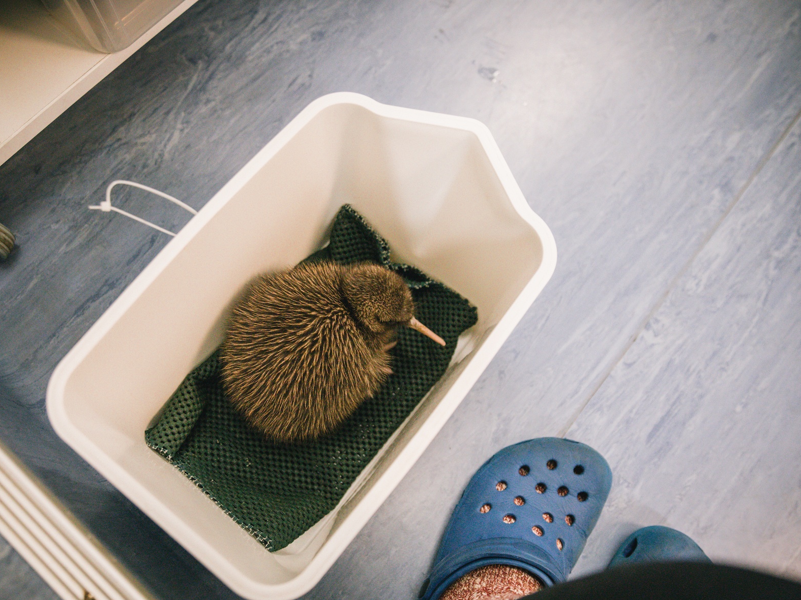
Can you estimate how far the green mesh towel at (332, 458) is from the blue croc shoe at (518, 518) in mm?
That's roughly 167 mm.

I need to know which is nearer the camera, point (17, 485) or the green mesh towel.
Point (17, 485).

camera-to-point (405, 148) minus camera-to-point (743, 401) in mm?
I'd say -119 mm.

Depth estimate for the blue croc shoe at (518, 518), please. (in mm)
475 mm or so.

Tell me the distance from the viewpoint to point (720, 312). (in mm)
The camera is 536 mm from point (720, 312).

